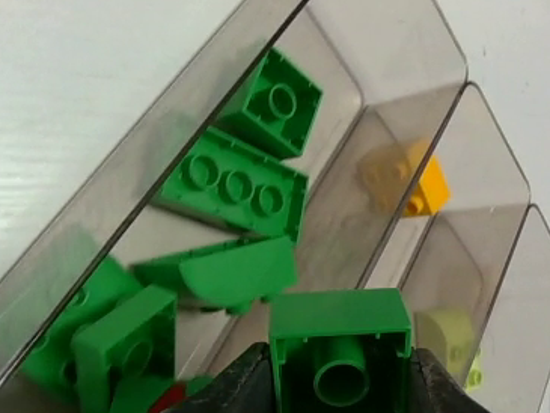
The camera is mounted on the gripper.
Does moving the green lego at (339,344) leftward, as the camera sees it, eat into the gap between it and the green brick at (226,183)?
Answer: yes
Which side of the green lego at (339,344), left or right in the image, would need padding to protect it from a sideways knock against the green brick at (226,183)?
Answer: left
If pixel size alone were used to judge real size, would that method underestimate or overestimate the green lego at (339,344) relative to the green brick at (226,183)?
Answer: overestimate
